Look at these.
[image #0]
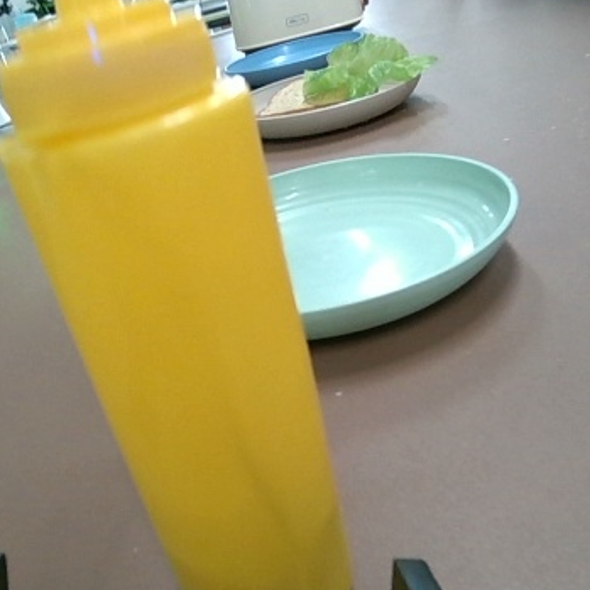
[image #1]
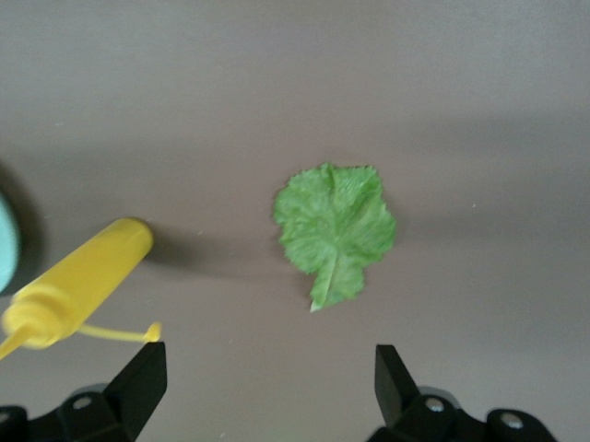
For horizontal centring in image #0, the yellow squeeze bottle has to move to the right.
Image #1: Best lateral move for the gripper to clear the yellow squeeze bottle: right.
